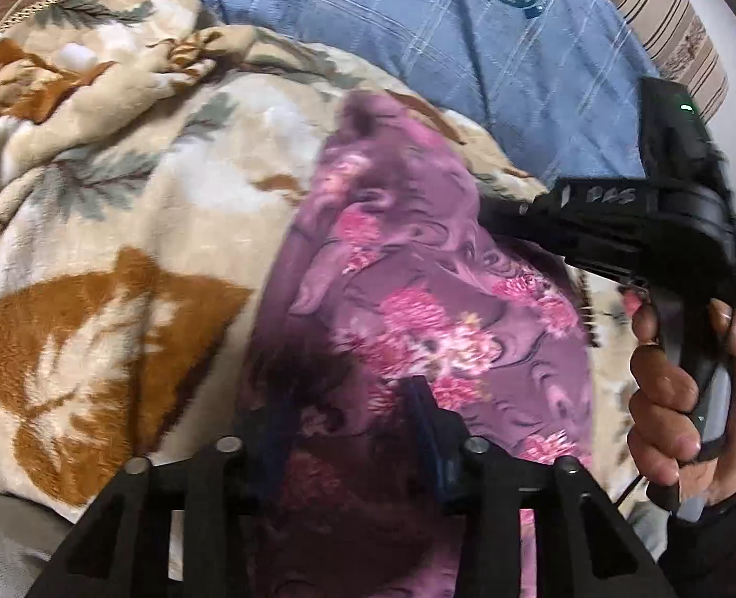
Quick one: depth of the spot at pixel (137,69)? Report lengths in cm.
I'd say 13.6 cm.

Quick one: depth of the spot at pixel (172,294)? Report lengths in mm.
Roughly 123 mm.

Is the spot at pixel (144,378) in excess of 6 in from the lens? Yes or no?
no

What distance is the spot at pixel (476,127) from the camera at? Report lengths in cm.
Depth: 38.0 cm.

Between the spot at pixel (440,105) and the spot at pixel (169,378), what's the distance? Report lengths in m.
That's roughly 0.426 m.

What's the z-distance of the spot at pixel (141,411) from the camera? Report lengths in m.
Around 0.098 m.

